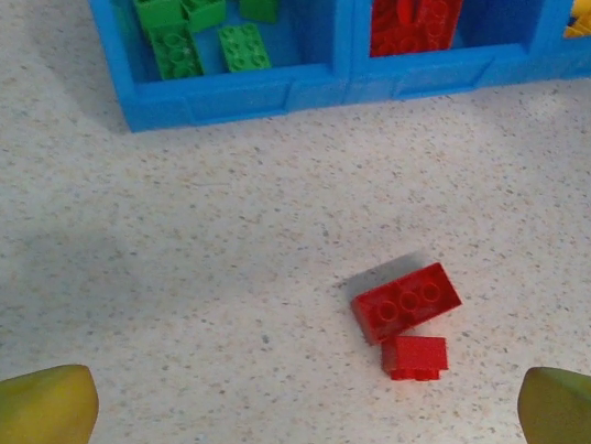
Operator: Which horizontal direction, as seen in the wrist camera image, should the red lego @ (423, 294) be moved so it's aligned with the gripper?
A: left B: right
Robot: A
Operator: Tell me: right or left, which direction moves the gripper away from the blue tray @ (511, 41)?
A: right B: left
Robot: B
Operator: Which way does the red lego @ (423, 294) have to go in the picture to reach the blue tray @ (511, 41)? Up or down?
A: down B: up
Robot: B
Operator: Is the hand placed to the right of the red rectangular plastic brick @ (439, 4)?
A: Yes B: No
Robot: B
